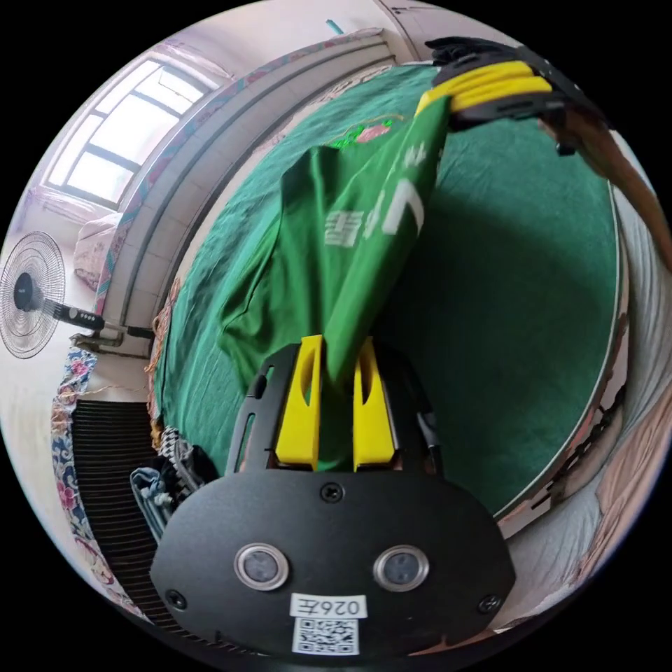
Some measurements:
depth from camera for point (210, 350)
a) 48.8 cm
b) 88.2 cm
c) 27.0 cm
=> a)
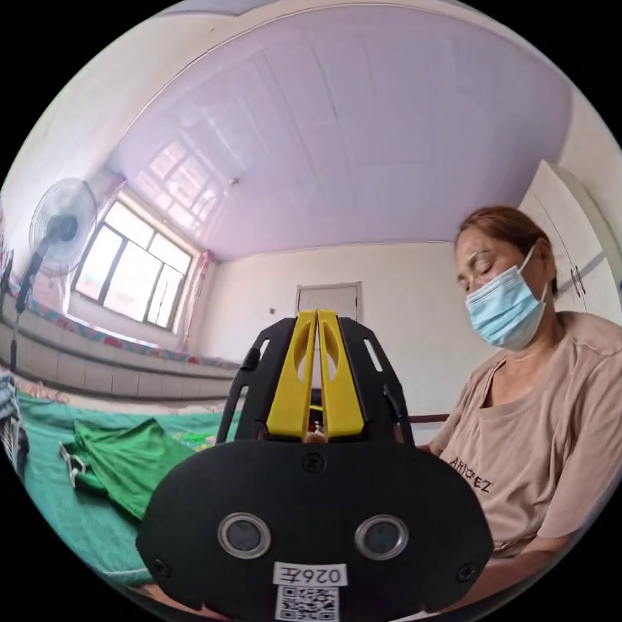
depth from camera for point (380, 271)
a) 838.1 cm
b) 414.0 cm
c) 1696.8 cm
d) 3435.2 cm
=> b)
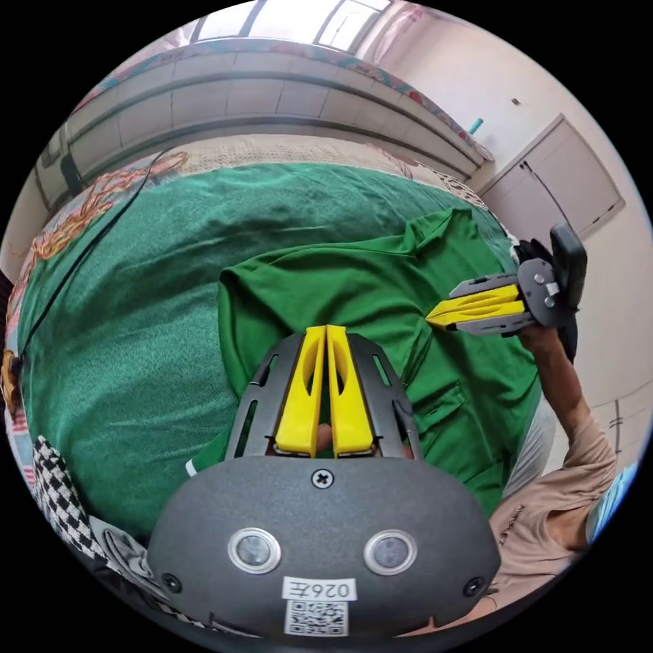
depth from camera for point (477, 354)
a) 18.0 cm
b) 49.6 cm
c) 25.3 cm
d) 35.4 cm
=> d)
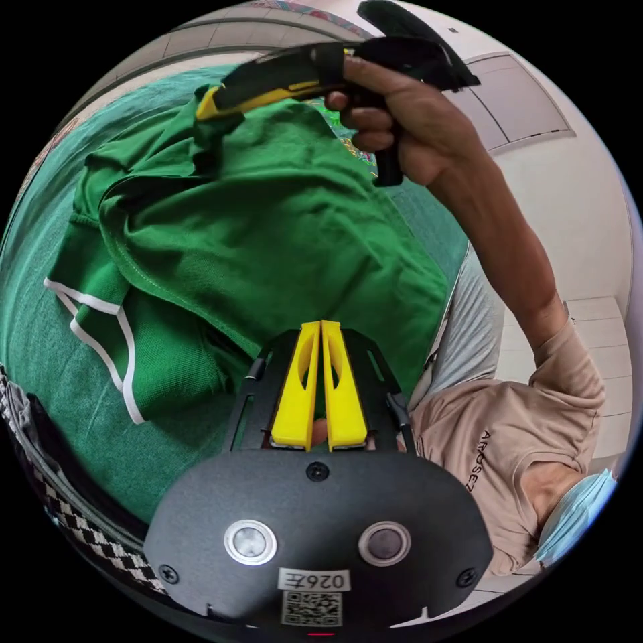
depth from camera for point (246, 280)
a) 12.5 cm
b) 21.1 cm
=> b)
